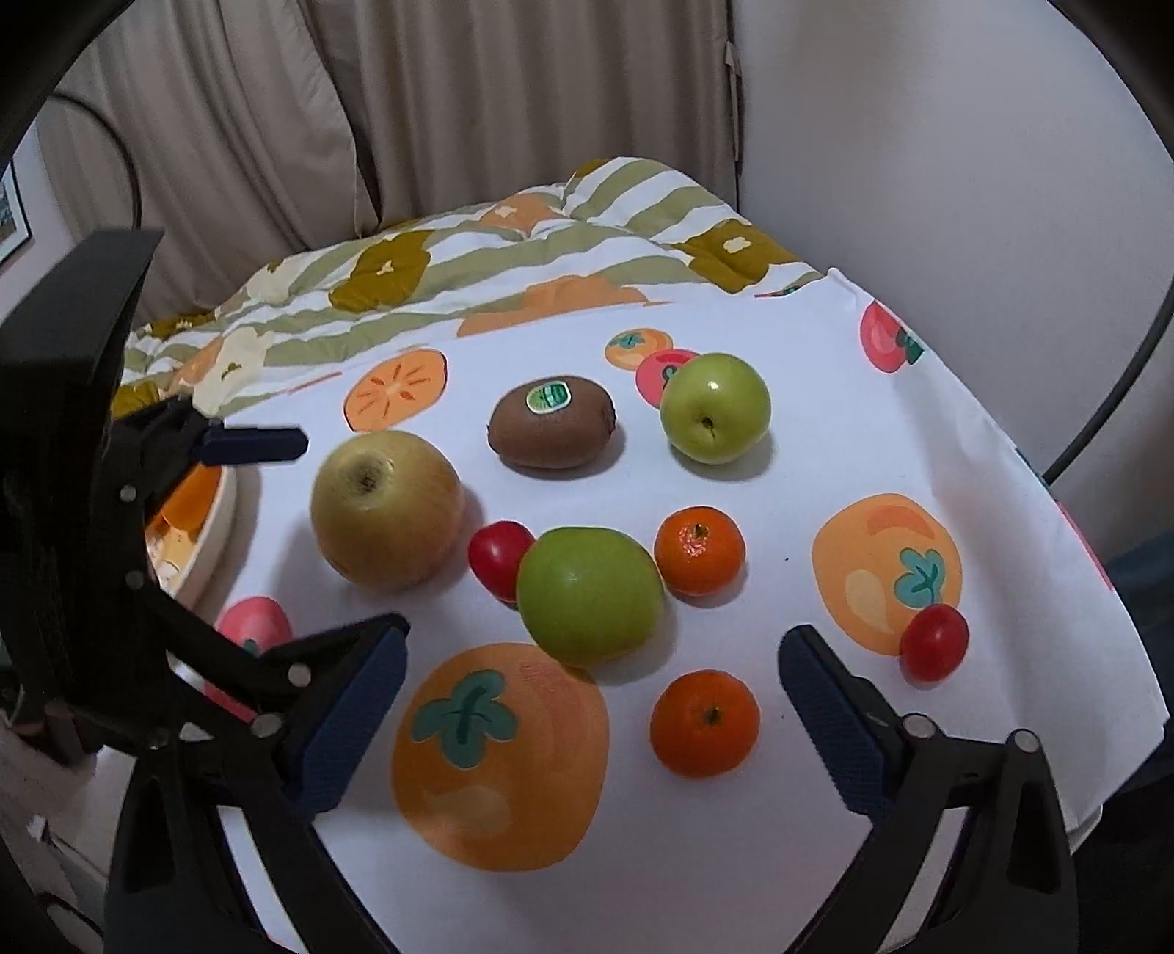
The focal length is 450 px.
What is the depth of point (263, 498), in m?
0.246
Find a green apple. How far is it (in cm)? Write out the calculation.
Location: (715, 405)
Edge pixels: (679, 367), (749, 448)
Apparent size = √((749 − 679)² + (448 − 367)²) = 107 px
Actual size ≈ 5.0 cm
Distance from the camera = focal length × actual size ÷ apparent size = 450 × 5.0 ÷ 107 = 21.0 cm
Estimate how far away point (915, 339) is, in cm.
21.4
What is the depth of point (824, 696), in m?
0.082
